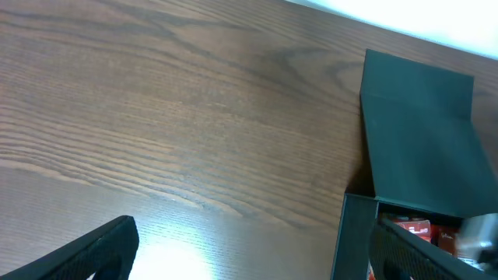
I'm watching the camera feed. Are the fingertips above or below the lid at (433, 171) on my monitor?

In the picture, the fingertips are below the lid at (433, 171).

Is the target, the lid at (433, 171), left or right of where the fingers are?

The lid at (433, 171)? right.

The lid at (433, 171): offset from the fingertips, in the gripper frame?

The gripper should go 10.0 in to the right, 4.8 in down and 8.9 in forward.

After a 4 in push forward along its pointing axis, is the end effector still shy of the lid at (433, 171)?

yes

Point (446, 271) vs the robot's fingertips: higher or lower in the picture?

Point (446, 271) is lower in the picture.

